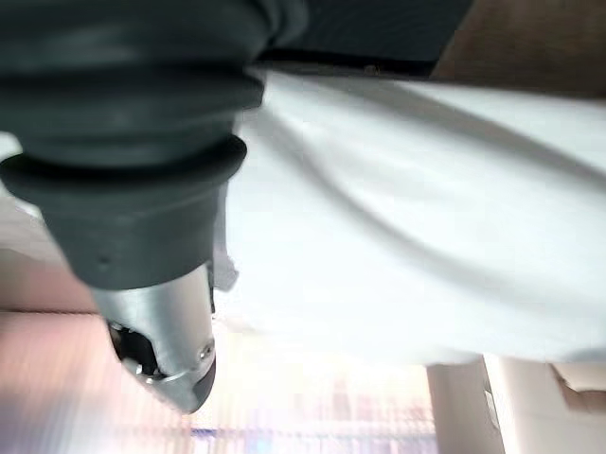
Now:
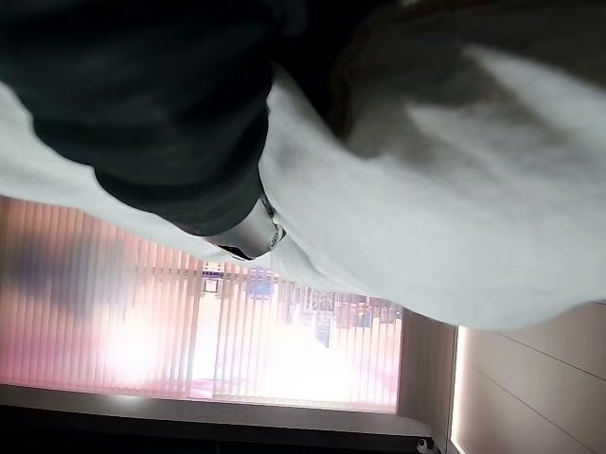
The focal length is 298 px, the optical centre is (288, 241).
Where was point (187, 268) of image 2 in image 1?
[174, 426]
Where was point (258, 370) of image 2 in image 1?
out of view
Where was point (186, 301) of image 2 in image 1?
out of view
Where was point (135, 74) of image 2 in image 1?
on the gripper
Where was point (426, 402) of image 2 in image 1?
out of view
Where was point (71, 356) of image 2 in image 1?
out of view
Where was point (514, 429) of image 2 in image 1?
out of view
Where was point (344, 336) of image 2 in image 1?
out of view
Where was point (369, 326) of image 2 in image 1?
out of view
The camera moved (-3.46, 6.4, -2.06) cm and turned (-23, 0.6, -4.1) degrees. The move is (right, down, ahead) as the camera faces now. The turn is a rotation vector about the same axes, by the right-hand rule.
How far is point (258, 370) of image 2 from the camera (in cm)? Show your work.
Match in image 1: out of view, so can't triangulate
Depth by eye: about 177.9 cm
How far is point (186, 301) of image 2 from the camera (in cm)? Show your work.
Match in image 1: out of view, so can't triangulate
Depth by eye: about 178.1 cm
